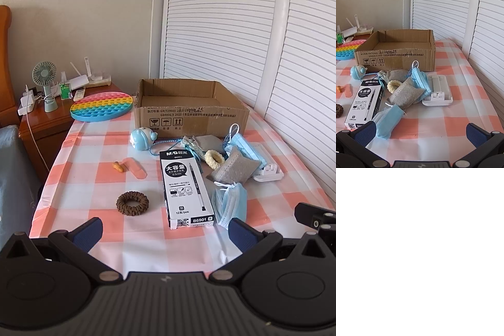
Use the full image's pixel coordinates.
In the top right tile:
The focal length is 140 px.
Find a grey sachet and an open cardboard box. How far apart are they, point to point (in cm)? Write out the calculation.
Grey sachet: pixel (405, 95), depth ~ 31.4 cm
Open cardboard box: pixel (396, 55), depth ~ 40.2 cm
Offset in the image plane ~ 12.1 cm
Depth offset = 40.2 - 31.4 = 8.8 cm
Straight-line distance = sqrt(offset in the image plane**2 + depth offset**2) = sqrt(12.1**2 + 8.8**2) = 15.0 cm
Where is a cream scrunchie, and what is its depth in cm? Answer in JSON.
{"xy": [393, 86], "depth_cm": 36.2}
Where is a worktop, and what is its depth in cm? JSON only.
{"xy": [445, 112], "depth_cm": 31.6}
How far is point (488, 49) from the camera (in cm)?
45.8
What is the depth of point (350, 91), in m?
0.368
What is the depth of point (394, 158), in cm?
22.5
